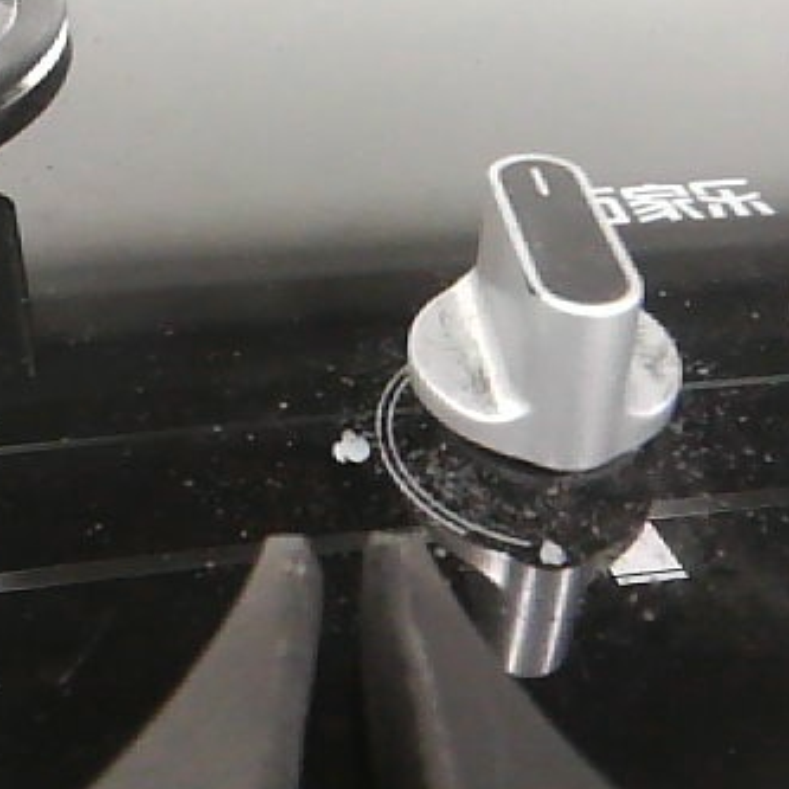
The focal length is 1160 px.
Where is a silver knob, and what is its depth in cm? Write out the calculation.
Pixel: (541, 358)
Endpoints: (500, 451), (610, 231)
Size in pixels = √((610 - 500)² + (451 - 231)²) = 246 px
Actual size ≈ 3.6 cm
Distance from the camera = focal length × actual size / size in pixels = 1160 × 3.6 / 246 = 17.0 cm
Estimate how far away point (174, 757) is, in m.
0.068
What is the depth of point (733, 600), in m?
0.167
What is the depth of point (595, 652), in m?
0.158
